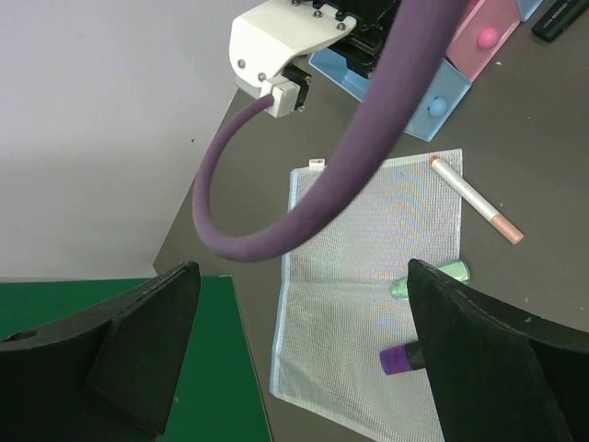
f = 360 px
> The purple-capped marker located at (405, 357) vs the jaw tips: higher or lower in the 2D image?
Lower
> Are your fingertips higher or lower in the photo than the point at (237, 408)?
Higher
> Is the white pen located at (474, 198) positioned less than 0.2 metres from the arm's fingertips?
No
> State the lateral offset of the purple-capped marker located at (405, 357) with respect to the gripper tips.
Right 0.110 metres
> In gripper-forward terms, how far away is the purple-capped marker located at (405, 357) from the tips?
Approximately 0.053 metres
